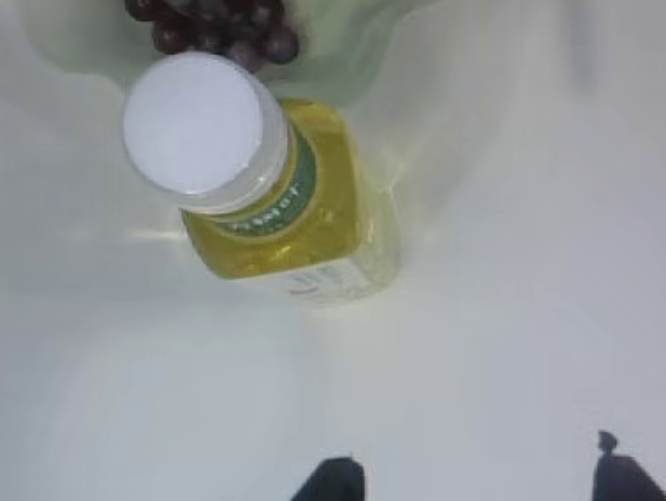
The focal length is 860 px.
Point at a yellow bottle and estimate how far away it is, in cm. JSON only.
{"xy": [277, 201], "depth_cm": 25.8}
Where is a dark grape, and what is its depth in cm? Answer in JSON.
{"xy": [281, 43], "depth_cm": 42.6}
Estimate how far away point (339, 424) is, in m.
0.42
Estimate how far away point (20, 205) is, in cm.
43.9
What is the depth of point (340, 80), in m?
0.43
